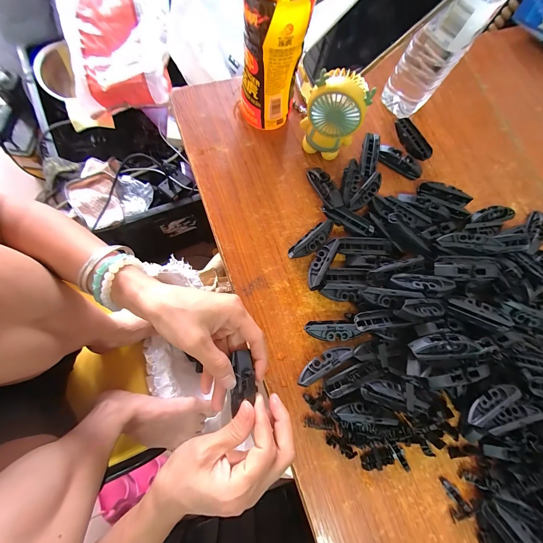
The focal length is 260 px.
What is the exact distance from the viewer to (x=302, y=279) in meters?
0.333

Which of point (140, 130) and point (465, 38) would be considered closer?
point (465, 38)

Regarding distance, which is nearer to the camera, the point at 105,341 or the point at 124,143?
the point at 105,341

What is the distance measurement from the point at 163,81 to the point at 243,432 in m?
0.744

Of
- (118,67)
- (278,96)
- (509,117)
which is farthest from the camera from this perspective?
(118,67)

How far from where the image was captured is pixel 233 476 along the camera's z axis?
0.648 ft

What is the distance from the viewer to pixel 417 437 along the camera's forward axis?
0.297 meters

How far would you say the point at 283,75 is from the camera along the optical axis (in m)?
0.307

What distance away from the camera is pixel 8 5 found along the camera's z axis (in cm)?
81.9

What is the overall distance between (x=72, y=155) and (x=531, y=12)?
1038 mm

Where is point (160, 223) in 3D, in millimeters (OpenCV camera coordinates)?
(-289, -125, 690)

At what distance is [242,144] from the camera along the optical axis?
369 millimetres

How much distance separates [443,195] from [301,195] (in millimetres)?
207

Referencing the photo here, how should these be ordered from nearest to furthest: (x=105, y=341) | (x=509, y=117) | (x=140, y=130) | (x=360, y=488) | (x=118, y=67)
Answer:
(x=360, y=488), (x=105, y=341), (x=509, y=117), (x=118, y=67), (x=140, y=130)

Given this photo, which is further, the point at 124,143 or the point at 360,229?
the point at 124,143

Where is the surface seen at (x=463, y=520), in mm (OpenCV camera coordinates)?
(210, 271, 287)

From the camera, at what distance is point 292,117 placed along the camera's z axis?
392 mm

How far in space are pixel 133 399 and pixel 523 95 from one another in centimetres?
82.7

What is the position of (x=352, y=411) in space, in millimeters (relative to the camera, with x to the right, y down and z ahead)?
(87, 150, 283)

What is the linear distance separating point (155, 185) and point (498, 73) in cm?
73.7

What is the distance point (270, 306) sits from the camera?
318mm

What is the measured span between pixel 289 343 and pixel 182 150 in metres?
0.628

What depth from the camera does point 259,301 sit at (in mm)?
319
